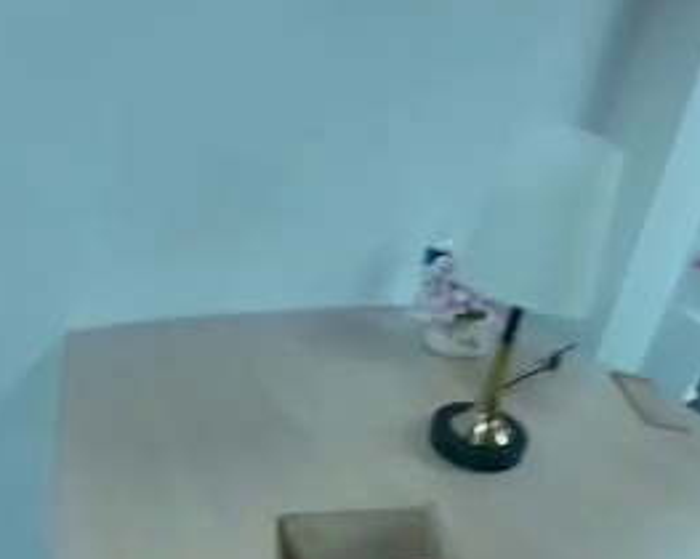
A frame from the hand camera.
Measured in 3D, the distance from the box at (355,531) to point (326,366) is 0.370 m.
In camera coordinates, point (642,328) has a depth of 1.230 m.
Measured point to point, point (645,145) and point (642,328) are 0.694 m apart.
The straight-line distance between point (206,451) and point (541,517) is 0.353 m.
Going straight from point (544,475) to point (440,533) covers 0.241 m.
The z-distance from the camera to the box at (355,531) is 0.247 m.
